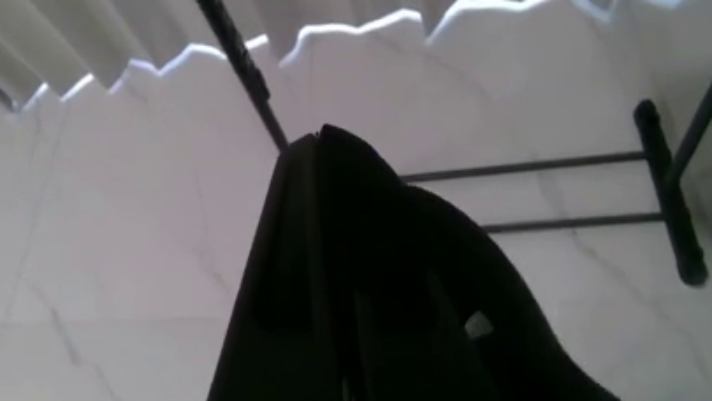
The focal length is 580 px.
<question>Let me check the distance from the spot at pixel (x=171, y=280) to the spot at pixel (x=268, y=6). Report lengths in feet. Return JSON.</question>
<answer>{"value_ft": 2.5}</answer>
<question>Let me check the distance from the spot at pixel (x=190, y=206) to the spot at pixel (x=614, y=146). Report lengths in feet. Return JSON.</question>
<answer>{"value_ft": 3.3}</answer>
<question>Let me check the distance from the spot at pixel (x=617, y=155) to the spot at pixel (x=595, y=310). Report lengths in feet. Return JSON.</question>
<answer>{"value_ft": 1.2}</answer>
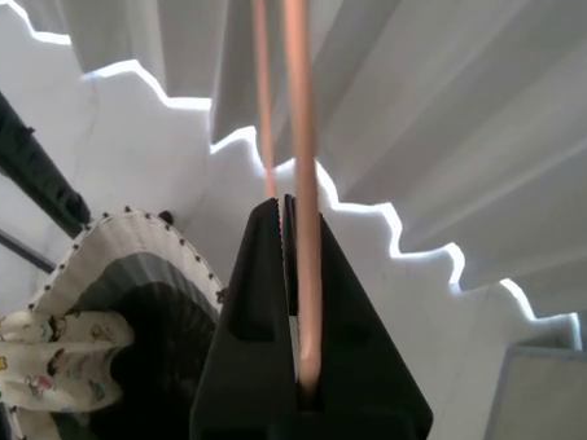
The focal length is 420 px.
<question>Let me check the distance from the spot at pixel (x=452, y=44) to the spot at pixel (x=360, y=240). Report lengths in feet. Return JSON.</question>
<answer>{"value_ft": 2.1}</answer>
<question>Let me check the distance from the spot at pixel (x=141, y=144) to the spot at pixel (x=493, y=161). Report lengths in feet. Return JSON.</question>
<answer>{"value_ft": 2.8}</answer>
<question>Let me check the distance from the spot at pixel (x=86, y=267) to the spot at pixel (x=25, y=75). Report lengths in feet. Return JSON.</question>
<answer>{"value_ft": 2.5}</answer>
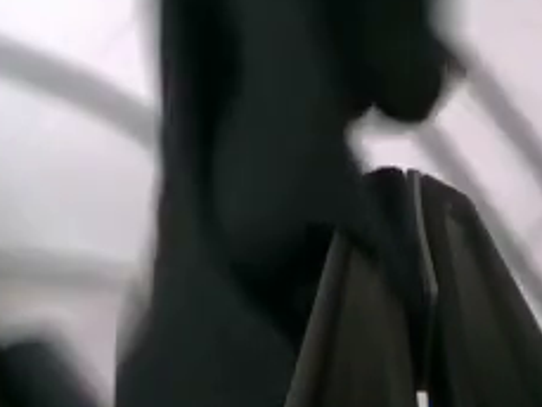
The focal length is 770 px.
<question>Let me check the distance from the spot at pixel (x=76, y=150) to the spot at pixel (x=498, y=181). Report lengths in feet. Return JSON.</question>
<answer>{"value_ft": 2.1}</answer>
<question>Let me check the distance from the spot at pixel (x=538, y=53) to the spot at pixel (x=124, y=230). Report lengths in feet. Return JSON.</question>
<answer>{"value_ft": 2.5}</answer>
<question>Let me check the distance from the spot at pixel (x=79, y=157) to the spot at pixel (x=481, y=105). Report lengths in feet. Return JSON.</question>
<answer>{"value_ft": 2.1}</answer>
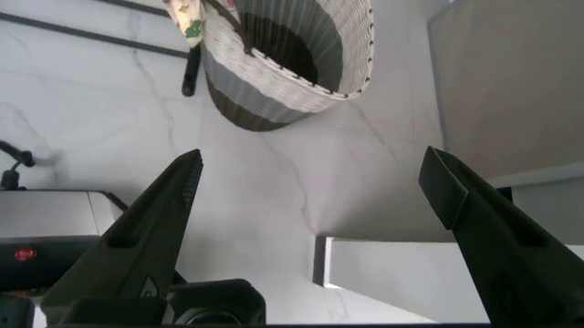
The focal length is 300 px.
<question>Let me check the distance from the spot at pixel (x=289, y=255) to the spot at pixel (x=422, y=58). Report lengths in feet. Return JSON.</question>
<answer>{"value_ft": 3.5}</answer>
<question>Let me check the distance from the spot at pixel (x=401, y=67) to the spot at pixel (x=326, y=159). Report lengths in feet. Return JSON.</question>
<answer>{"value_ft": 1.9}</answer>
<question>Let me check the distance from the spot at pixel (x=153, y=21) to the spot at pixel (x=420, y=111). Report lengths in feet. Return JSON.</question>
<answer>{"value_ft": 3.6}</answer>
